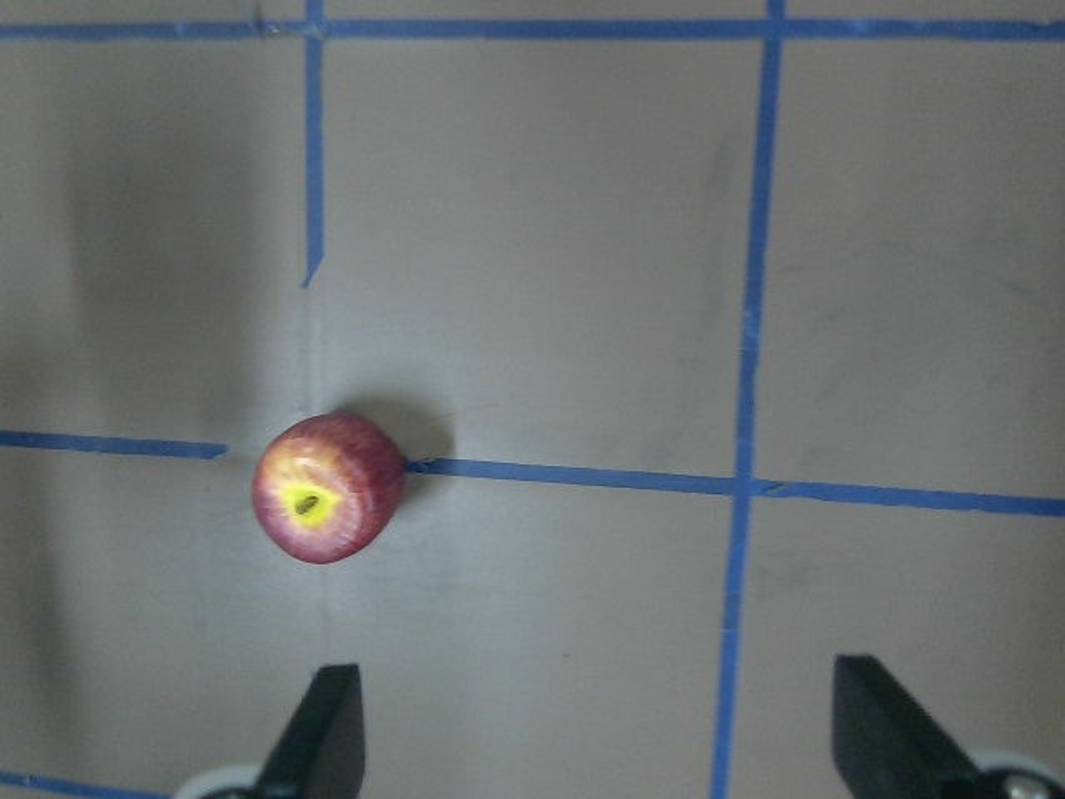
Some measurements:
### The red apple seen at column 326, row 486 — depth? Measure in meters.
0.39 meters

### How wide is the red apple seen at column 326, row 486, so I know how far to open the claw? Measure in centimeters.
8 centimeters

